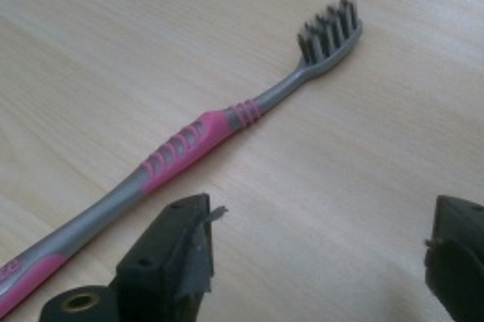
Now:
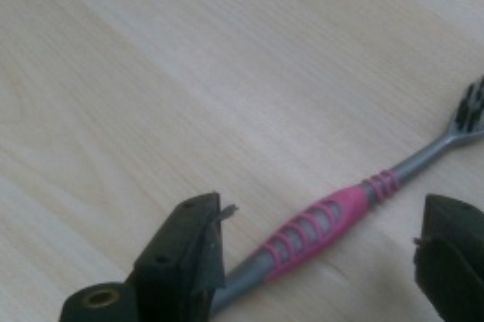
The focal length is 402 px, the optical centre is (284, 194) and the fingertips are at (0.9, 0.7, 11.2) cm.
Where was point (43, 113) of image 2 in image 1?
out of view
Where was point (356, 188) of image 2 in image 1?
[219, 112]
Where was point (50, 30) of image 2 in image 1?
out of view
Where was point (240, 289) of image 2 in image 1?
[119, 202]
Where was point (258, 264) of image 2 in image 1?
[137, 179]
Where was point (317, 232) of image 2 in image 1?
[185, 148]
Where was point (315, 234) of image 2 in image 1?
[183, 149]
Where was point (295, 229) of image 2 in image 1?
[167, 148]
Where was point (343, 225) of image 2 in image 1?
[207, 141]
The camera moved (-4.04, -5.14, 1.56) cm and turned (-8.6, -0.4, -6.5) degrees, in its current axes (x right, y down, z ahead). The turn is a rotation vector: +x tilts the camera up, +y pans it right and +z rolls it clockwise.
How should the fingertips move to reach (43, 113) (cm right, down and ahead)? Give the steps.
Same point in image 1: out of view, so can't triangulate
Depth by eye ≈ 14.6 cm
Right of the camera ≈ -8.9 cm
Down from the camera ≈ -3.0 cm
Offset = (right, down, depth) − fingertips = (-8.9, -3.0, 14.6) − (0.9, 0.7, 11.2) = (-9.8, -3.7, 3.4) cm
Between the fingers? no
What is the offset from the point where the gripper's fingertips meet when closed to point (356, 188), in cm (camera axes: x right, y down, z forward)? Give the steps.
Same point in image 1: (219, 112)
Lens distortion: small
Without the rotation = (219, 112) rotated by (8.6, 0.4, 6.5) degrees = (233, 40)
Disparity in y = 40 − 188 = -148 px
Pixels from centre = 40 − 194 = -154 px
Depth = (focal length × move down − pixels from centre × move ahead) ÷ disparity = (402 × (-5.14) − (-154) × 1.56) ÷ (-148) = (-2066.28 − (-240.24)) ÷ (-148) = -1826.04 ÷ (-148) = 12.3 cm
Right of the camera = (x − centre x) × depth ÷ focal length = (356 − 284) × 12.3 ÷ 402 = 2.2 cm
Down from the camera = (y − centre y) × depth ÷ focal length = (188 − 194) × 12.3 ÷ 402 = -0.2 cm
Offset = (right, down, depth) − fingertips = (2.2, -0.2, 12.3) − (0.9, 0.7, 11.2) = (1.3, -0.9, 1.1) cm
Between the fingers? maybe
